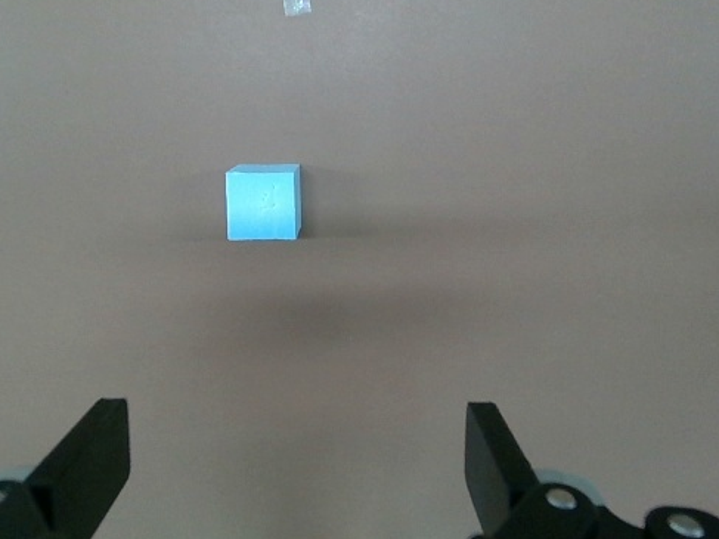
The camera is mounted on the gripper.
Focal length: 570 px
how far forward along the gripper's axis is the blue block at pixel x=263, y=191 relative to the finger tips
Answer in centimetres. 33.0 centimetres
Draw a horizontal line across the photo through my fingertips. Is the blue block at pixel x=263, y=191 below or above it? above
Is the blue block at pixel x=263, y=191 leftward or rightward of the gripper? left
